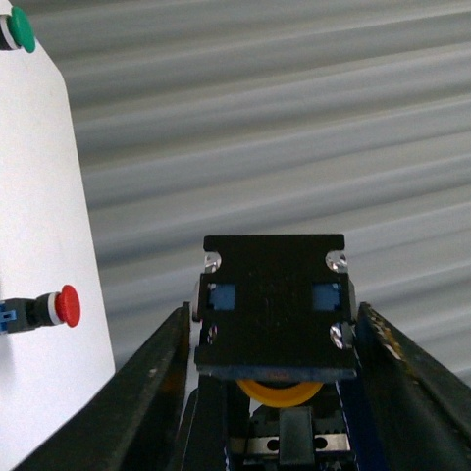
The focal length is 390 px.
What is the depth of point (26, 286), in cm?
43.0
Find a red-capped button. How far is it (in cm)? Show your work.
Pixel: (68, 301)
Endpoints: (67, 285), (67, 324)
Span in the image = 324 - 285 = 39 px
Actual span: about 3.5 cm
Depth = focal length * actual span / span in the image = 390 * 3.5 / 39 = 35.0 cm
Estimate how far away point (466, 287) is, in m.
0.997
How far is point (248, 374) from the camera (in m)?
0.088
